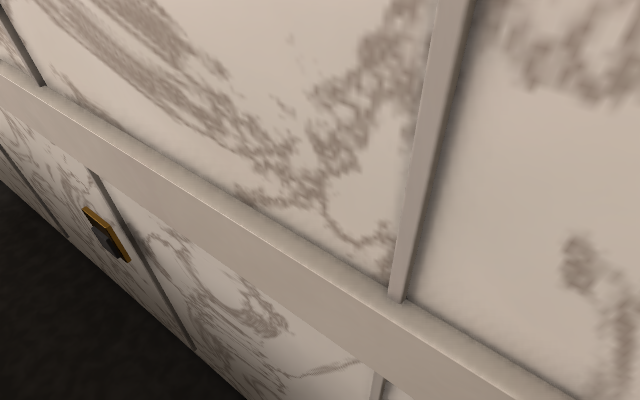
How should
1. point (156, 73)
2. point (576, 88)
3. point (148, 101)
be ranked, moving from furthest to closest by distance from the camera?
1. point (148, 101)
2. point (156, 73)
3. point (576, 88)

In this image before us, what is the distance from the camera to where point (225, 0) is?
0.743 ft

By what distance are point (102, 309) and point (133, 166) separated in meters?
1.057

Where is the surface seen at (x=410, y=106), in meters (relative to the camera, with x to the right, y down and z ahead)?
(0.043, -0.045, 0.192)

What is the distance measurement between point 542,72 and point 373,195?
0.120 meters

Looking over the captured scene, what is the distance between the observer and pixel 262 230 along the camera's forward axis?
1.115 feet

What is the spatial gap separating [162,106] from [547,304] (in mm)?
327

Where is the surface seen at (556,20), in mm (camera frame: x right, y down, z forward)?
(79, -60, 135)

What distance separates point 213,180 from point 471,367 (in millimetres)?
265

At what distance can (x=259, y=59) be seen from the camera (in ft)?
0.782

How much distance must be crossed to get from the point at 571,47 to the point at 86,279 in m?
1.543

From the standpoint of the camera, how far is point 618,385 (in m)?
0.215

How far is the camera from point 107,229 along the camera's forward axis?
0.659 meters

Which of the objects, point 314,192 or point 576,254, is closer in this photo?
point 576,254

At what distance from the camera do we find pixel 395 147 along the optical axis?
213 millimetres

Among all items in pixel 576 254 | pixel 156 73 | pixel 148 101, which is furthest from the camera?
pixel 148 101

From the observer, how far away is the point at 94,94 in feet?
1.442

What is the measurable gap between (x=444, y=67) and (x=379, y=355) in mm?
245

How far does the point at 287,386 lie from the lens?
69.5 centimetres

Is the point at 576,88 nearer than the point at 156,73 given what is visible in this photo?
Yes

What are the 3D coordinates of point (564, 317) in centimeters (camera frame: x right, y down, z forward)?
(12.8, 6.2, 21.0)

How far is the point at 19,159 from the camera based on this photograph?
105.5 centimetres

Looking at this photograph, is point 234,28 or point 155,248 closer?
point 234,28
